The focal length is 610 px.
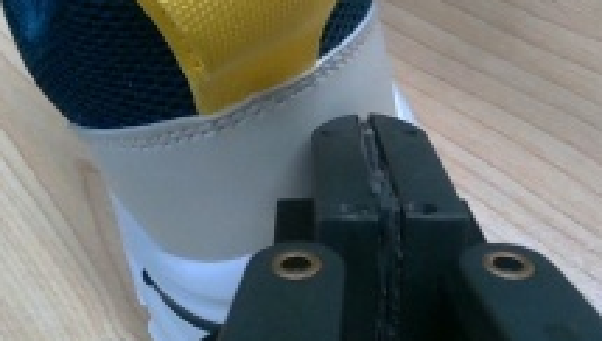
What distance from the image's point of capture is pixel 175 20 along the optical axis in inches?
3.04

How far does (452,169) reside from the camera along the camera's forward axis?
0.549 feet

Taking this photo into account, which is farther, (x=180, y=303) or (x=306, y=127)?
(x=180, y=303)

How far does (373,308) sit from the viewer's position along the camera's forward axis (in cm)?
8.0

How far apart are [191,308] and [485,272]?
0.07 metres

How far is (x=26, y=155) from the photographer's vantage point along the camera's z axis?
7.79 inches

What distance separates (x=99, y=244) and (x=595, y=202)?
134 mm

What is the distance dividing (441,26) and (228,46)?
0.417 feet

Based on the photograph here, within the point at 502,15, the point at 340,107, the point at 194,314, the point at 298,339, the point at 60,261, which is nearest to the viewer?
the point at 298,339

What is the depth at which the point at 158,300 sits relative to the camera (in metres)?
0.14

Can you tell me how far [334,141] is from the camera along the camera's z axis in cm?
9.8

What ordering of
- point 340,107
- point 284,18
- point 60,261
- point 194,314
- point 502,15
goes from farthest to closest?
1. point 502,15
2. point 60,261
3. point 194,314
4. point 340,107
5. point 284,18

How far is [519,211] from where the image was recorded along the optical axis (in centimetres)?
15.8

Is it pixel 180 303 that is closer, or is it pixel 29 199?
pixel 180 303

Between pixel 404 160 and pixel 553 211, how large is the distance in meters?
0.08

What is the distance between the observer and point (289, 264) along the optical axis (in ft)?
0.24

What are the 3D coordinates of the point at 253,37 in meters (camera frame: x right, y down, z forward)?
(-0.007, -0.020, 0.090)

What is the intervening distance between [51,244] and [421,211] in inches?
5.18

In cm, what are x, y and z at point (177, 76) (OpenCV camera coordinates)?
(-1.9, -1.5, 9.6)

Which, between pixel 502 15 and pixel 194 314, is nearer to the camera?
pixel 194 314

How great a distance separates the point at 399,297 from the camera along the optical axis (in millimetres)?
79

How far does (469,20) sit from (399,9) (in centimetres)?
2.4

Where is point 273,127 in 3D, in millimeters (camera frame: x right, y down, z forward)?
(-4, -7, 98)
